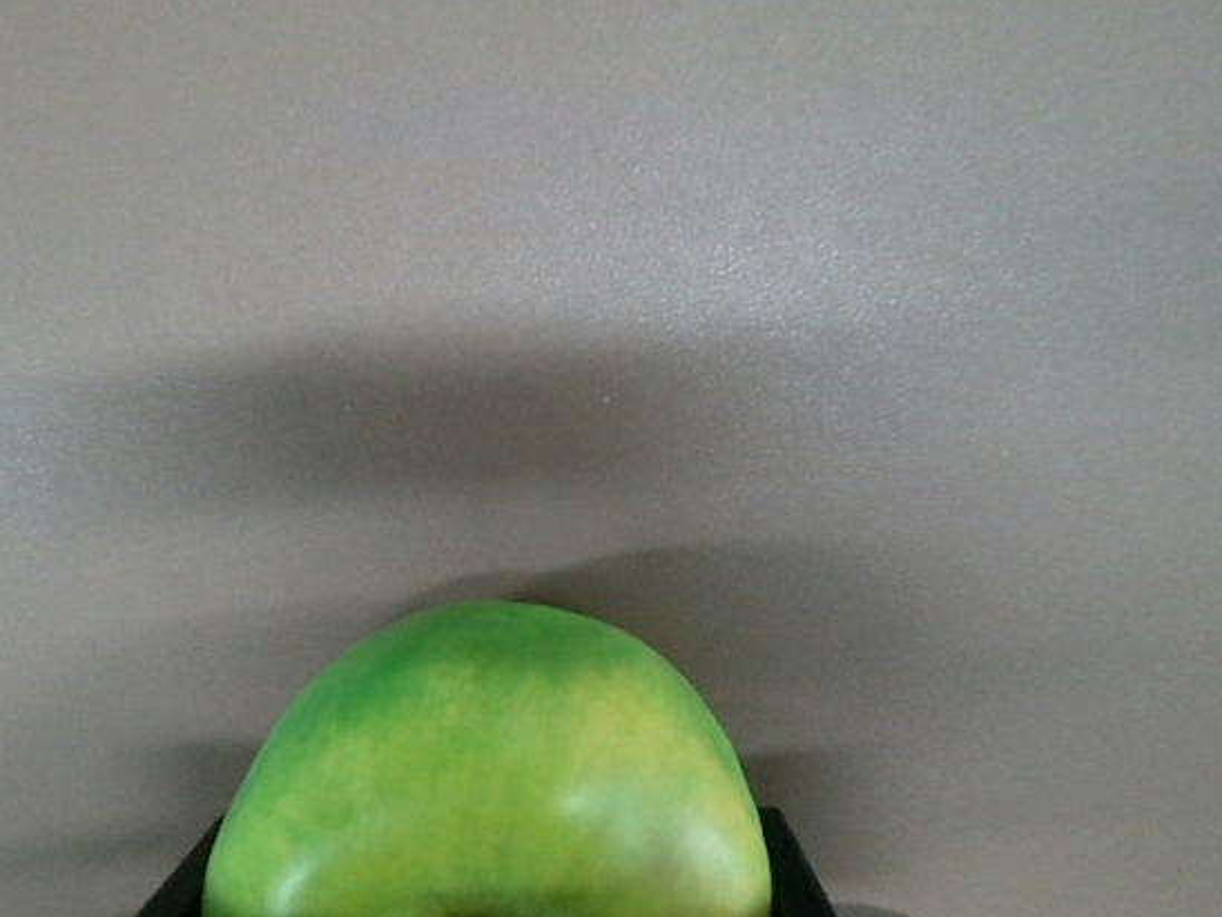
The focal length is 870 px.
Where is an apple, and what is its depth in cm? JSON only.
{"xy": [491, 844], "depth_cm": 10.6}
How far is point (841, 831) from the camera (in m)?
0.173
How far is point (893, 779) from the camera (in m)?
0.171
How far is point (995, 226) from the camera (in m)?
0.153
